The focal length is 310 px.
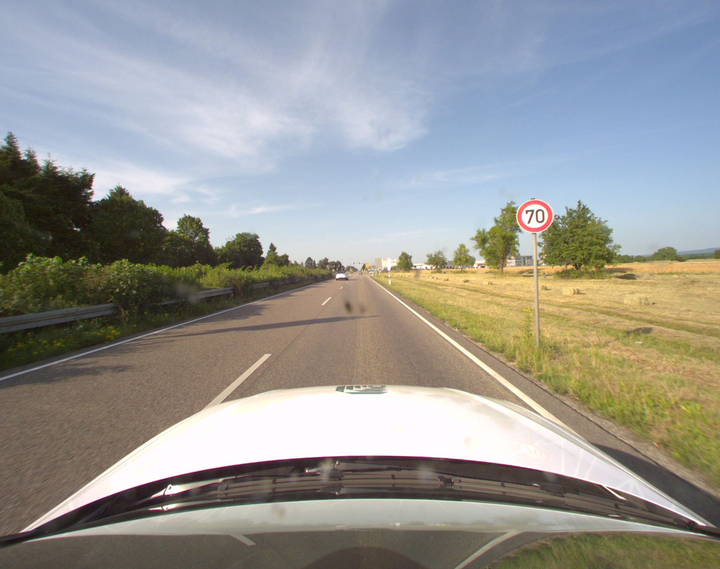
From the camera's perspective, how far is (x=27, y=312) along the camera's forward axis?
6.41 metres

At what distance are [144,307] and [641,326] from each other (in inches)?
575

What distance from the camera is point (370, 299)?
16.1 m

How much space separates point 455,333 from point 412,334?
1014 mm

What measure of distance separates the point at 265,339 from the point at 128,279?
15.7 feet

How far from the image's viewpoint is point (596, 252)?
27783mm

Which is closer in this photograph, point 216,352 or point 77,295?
point 216,352

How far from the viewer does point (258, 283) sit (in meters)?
19.3

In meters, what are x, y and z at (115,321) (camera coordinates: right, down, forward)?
(-6.58, 0.98, 8.26)

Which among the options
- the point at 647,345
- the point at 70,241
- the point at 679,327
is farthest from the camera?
the point at 70,241

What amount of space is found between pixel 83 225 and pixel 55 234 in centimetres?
357

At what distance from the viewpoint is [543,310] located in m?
12.5

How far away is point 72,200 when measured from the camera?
3031cm

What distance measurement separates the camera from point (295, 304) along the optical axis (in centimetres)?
1427

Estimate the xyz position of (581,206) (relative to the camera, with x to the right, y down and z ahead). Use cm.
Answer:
(2139, -750, 2961)

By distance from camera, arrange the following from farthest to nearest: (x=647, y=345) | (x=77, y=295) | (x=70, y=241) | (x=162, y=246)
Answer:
(x=162, y=246) → (x=70, y=241) → (x=77, y=295) → (x=647, y=345)

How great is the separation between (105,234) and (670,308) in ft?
139

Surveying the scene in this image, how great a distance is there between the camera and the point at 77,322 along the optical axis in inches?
278

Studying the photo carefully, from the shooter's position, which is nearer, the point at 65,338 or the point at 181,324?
the point at 65,338

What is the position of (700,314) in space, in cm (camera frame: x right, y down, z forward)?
(1147, 97, 1057)

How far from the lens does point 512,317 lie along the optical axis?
423 inches

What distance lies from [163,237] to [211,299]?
27.9 m
